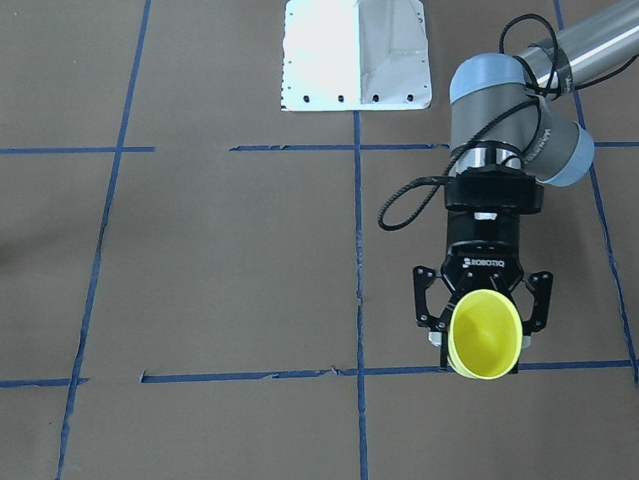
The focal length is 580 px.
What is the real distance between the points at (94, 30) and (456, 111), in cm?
83.2
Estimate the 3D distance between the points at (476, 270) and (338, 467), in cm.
35.6
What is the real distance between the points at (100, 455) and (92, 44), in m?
0.75
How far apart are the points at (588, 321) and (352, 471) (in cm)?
41.3
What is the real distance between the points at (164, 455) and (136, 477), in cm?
4.2
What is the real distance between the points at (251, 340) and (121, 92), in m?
0.53
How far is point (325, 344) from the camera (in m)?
0.85
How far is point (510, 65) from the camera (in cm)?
60.3
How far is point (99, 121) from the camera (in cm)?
99.9
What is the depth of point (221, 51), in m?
1.07
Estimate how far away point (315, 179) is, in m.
0.97
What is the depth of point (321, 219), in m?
0.93
